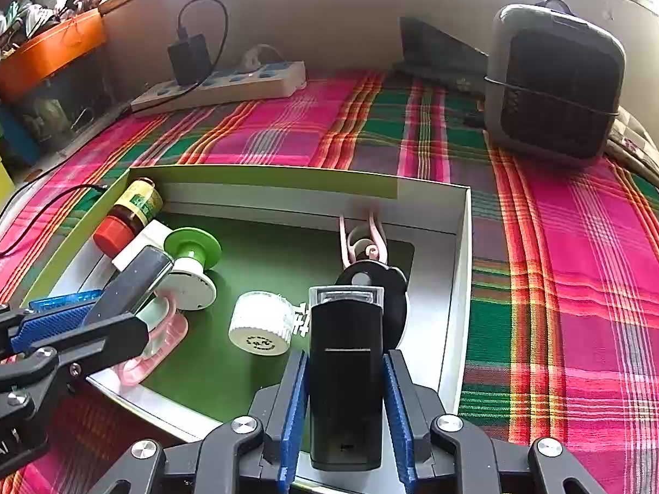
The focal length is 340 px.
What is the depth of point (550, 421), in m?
0.120
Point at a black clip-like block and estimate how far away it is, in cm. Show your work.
Position in the image: (344, 369)
Opposite edges: (308, 380), (382, 380)
Size in the image = 382 - 308 = 74 px
True size ≈ 2.4 cm
Depth = focal length * true size / size in the image = 340 * 2.4 / 74 = 11.0 cm
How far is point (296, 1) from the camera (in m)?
0.334
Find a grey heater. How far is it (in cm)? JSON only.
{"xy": [553, 81], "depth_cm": 18.6}
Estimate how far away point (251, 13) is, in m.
0.353
